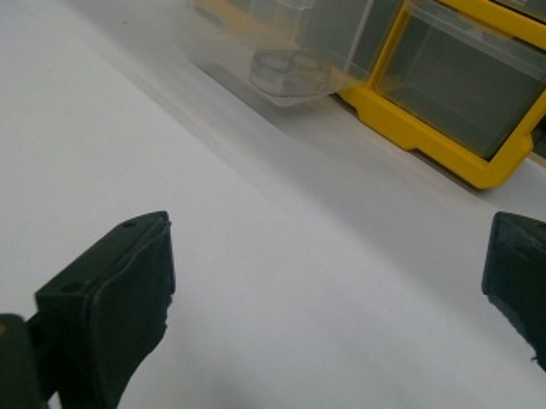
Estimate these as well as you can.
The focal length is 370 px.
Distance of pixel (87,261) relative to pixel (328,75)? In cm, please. Around 24.0 cm.
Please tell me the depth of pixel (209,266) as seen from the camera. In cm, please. 17.0 cm from the camera.
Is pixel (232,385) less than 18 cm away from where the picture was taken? Yes
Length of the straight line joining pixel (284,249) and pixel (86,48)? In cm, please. That's roughly 23.4 cm.
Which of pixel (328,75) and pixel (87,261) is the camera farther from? The more distant is pixel (328,75).
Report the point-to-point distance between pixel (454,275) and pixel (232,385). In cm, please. Somewhere around 14.1 cm.
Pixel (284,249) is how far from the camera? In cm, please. I'd say 18.9 cm.
